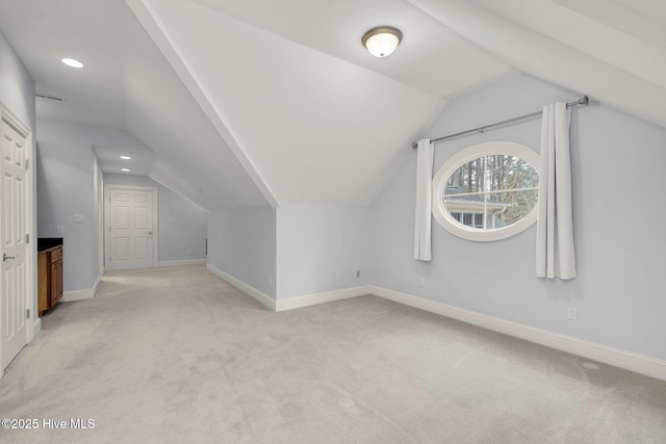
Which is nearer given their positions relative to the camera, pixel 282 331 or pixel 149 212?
pixel 282 331

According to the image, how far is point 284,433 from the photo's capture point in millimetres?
1646

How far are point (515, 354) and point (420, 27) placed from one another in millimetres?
2899

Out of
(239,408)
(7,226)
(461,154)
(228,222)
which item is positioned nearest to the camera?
(239,408)

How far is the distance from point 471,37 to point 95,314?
506cm

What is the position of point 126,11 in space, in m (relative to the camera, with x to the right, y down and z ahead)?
(-1.49, -1.52, 2.12)

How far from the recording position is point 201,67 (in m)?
2.46

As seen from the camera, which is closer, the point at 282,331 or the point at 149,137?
the point at 282,331

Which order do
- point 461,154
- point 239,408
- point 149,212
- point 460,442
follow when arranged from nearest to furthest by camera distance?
point 460,442
point 239,408
point 461,154
point 149,212

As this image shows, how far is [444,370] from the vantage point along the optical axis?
2.36 meters

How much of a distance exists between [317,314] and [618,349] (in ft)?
9.49

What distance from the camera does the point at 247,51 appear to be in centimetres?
243

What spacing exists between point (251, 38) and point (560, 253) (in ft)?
10.7

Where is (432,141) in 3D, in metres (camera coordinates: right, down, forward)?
(1.31, -1.05, 3.87)

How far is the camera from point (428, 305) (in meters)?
3.92

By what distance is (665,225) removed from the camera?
2250 millimetres

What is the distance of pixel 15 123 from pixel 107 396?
2.45m

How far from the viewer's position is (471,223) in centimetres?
362

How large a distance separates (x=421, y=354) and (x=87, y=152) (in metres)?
5.44

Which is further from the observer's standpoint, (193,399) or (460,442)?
(193,399)

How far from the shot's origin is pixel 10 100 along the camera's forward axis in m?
2.50

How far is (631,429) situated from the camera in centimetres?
169

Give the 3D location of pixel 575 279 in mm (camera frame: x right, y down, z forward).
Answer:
(2216, 522, 2682)
